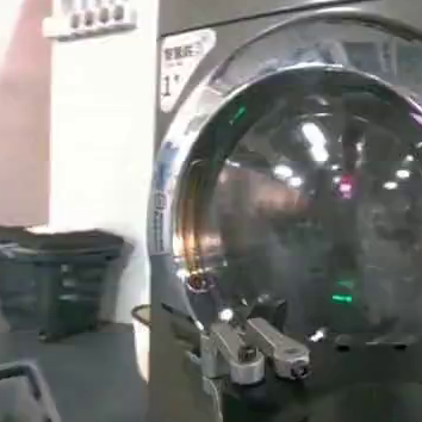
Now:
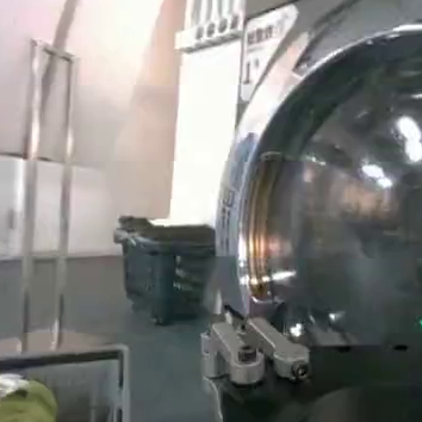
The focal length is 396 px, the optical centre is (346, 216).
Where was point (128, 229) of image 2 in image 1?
[1, 240]
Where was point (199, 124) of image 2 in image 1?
[81, 121]
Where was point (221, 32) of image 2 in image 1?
[103, 23]
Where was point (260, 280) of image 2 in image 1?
[194, 272]
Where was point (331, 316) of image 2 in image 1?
[259, 300]
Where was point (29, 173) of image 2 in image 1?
out of view
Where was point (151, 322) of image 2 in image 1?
[39, 340]
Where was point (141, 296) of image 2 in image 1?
[23, 312]
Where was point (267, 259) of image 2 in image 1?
[199, 253]
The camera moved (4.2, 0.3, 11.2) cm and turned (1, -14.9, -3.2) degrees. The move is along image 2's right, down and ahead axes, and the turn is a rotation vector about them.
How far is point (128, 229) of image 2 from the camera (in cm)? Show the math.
Same point in image 1: (1, 240)
Lens distortion: too large to triangulate
Depth by eye ≈ 178.9 cm
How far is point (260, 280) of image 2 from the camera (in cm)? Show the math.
Same point in image 1: (194, 272)
Lens distortion: small
With the camera's turn undone = (194, 272) rotated by (-1, 14.9, 3.2) degrees = (301, 270)
Parallax in x = 301 - 260 = 41 px
Pixels from centre = 301 - 346 = -45 px
Depth = (focal length × move right - pixels from centre × move ahead) / parallax = (396 × 4.2 - (-45) × 11.2) / 41 = (1663.2 - (-504)) / 41 = 2167.2 / 41 = 52.9 cm
